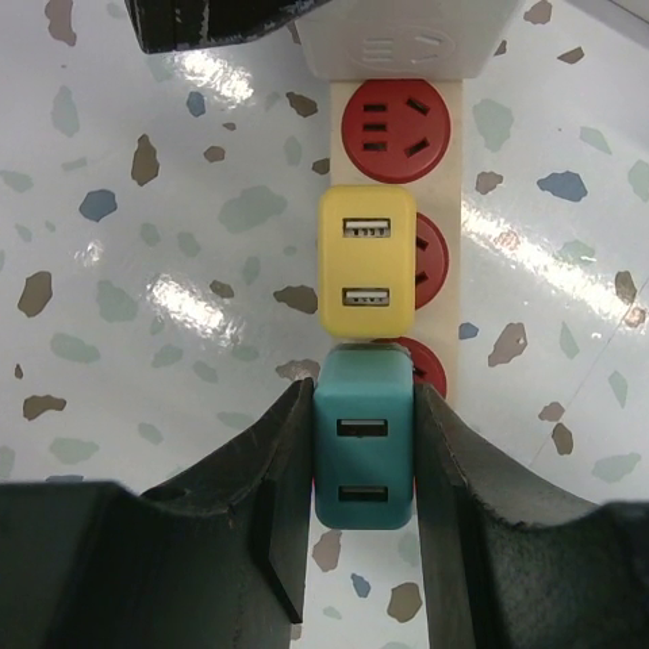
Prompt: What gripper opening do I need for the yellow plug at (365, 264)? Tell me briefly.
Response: Just about 2.5 cm.

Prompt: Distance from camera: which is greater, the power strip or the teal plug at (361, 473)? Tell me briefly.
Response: Farther: the power strip

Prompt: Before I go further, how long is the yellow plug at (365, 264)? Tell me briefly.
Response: About 3.9 cm.

